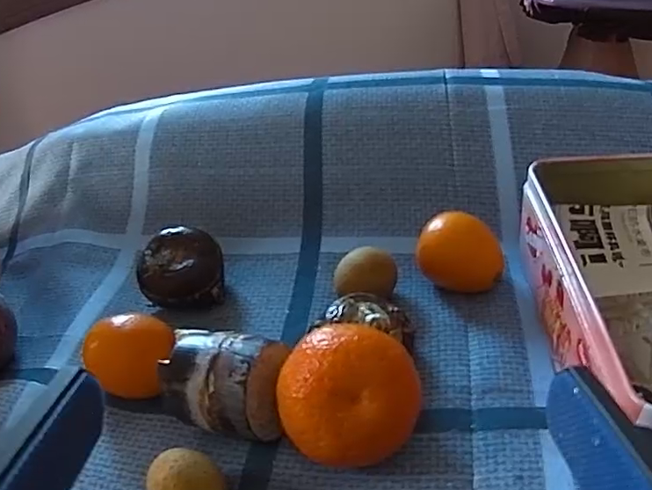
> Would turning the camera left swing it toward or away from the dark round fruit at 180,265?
toward
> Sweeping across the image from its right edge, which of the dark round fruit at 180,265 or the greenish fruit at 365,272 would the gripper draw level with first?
the greenish fruit
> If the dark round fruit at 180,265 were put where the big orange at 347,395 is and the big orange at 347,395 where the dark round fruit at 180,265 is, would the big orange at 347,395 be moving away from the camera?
yes
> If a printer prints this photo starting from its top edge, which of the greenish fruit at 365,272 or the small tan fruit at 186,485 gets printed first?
the greenish fruit
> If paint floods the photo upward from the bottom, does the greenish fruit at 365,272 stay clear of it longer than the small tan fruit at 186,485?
yes
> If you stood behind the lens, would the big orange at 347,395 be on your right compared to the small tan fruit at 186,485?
yes
